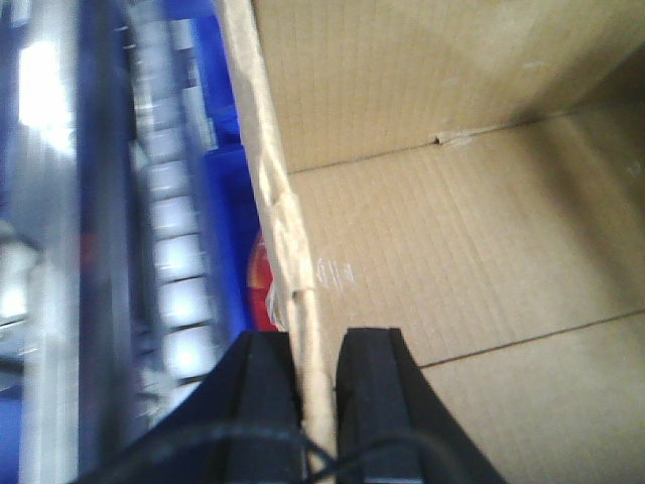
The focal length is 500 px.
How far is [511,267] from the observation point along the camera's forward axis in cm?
31.8

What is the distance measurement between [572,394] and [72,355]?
300 mm

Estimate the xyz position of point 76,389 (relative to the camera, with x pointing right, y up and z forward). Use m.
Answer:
(-0.143, -0.103, 0.305)

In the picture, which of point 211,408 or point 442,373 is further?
point 442,373

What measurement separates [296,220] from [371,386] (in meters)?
0.04

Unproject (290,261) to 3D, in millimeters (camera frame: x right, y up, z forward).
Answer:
(-4, -9, 108)

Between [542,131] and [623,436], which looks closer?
[623,436]

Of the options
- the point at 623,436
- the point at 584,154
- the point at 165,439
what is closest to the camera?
the point at 165,439

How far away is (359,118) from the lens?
311 millimetres

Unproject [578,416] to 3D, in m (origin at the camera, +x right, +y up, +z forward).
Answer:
(0.150, -0.111, 0.282)

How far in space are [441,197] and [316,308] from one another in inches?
10.01

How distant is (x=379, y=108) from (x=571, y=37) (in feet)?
0.38

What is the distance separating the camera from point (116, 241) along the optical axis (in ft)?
1.16

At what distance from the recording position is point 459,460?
2.77 inches

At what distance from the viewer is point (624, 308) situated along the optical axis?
0.32 metres

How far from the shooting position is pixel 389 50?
0.884 feet

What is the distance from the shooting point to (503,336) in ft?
1.00

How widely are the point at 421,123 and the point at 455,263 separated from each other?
0.309ft

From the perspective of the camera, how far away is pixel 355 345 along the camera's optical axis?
0.10m

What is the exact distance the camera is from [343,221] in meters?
0.34

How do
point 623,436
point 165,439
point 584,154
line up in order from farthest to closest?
point 584,154 > point 623,436 > point 165,439

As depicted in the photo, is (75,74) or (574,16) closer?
(574,16)

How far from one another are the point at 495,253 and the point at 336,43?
16.7cm
